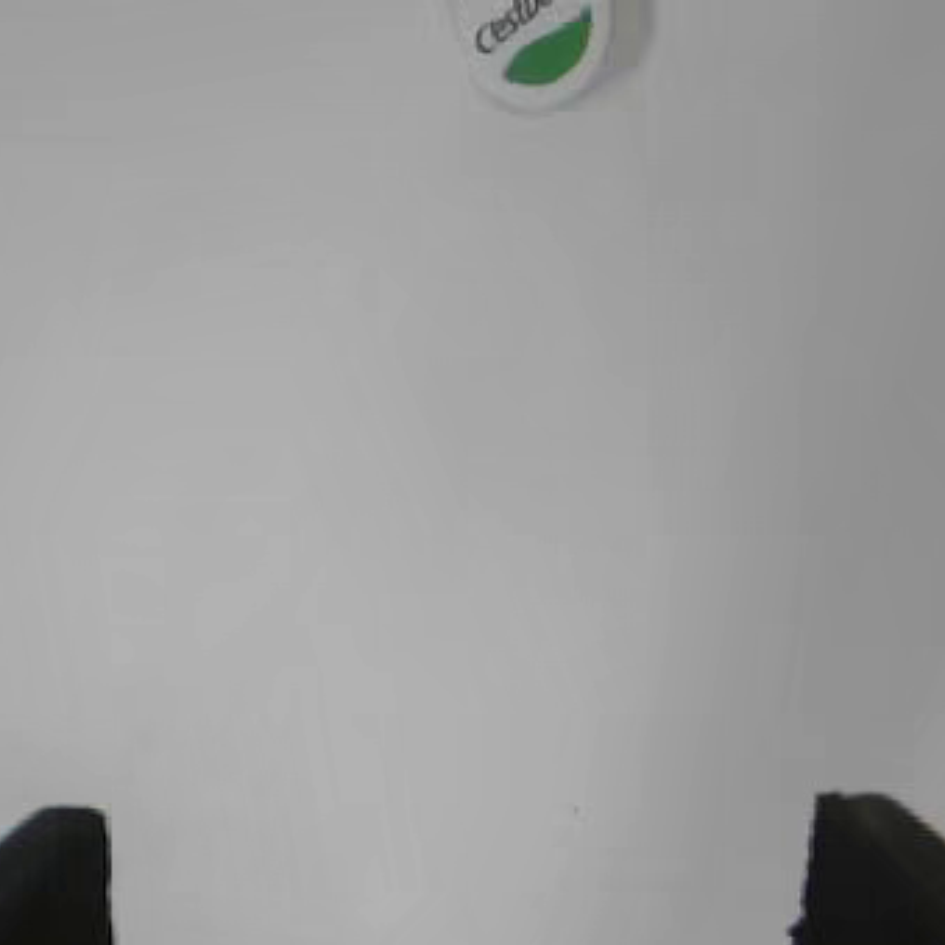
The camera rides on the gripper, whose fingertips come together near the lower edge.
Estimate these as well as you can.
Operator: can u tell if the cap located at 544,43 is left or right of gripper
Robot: It's right for the cap located at 544,43.
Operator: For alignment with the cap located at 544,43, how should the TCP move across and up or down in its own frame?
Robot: It's 2.0 centimetres right and 6.4 centimetres up in the gripper's frame.
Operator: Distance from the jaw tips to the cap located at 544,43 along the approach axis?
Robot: 19.0 centimetres along the approach axis.
